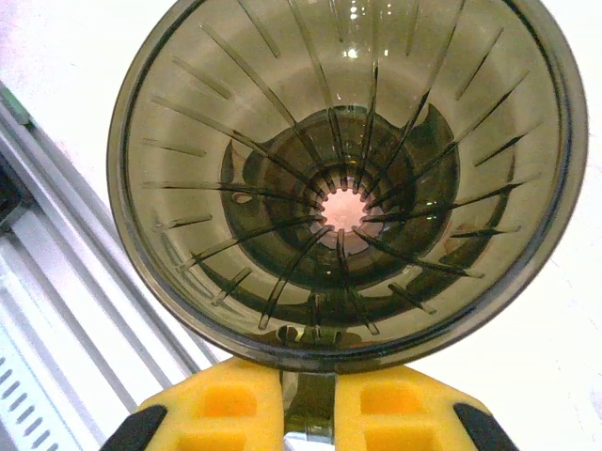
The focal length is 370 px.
The z-distance from the camera to the spot at (x=577, y=102) is seventy-four millimetres.
From the viewpoint of this photo, the spot at (x=309, y=24) is one hundred nineteen millimetres away.
From the lens, the spot at (x=169, y=161) is about one hundred nine millimetres away.
The distance from the camera to the spot at (x=410, y=337) is sixty-nine millimetres.
From the lens, the spot at (x=403, y=185) is about one hundred fifty-five millimetres away.
The spot at (x=325, y=63) is at a depth of one hundred thirty-two millimetres.
By my estimate, the spot at (x=258, y=172) is one hundred forty-seven millimetres from the camera.
The spot at (x=577, y=102) and the spot at (x=169, y=161) sit about one hundred one millimetres from each other.
